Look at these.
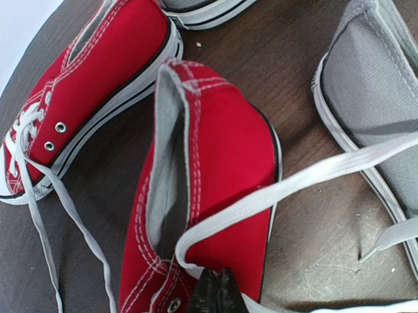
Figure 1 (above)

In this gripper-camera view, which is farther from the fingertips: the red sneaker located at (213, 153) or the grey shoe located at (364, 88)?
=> The grey shoe.
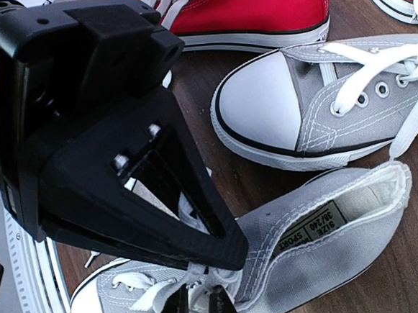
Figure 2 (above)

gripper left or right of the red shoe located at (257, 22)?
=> Left.
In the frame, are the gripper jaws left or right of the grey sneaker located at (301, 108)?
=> Left.
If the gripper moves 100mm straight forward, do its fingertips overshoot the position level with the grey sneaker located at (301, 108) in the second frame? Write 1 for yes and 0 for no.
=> 1
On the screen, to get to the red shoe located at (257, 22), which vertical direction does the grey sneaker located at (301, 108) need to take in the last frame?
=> Up.
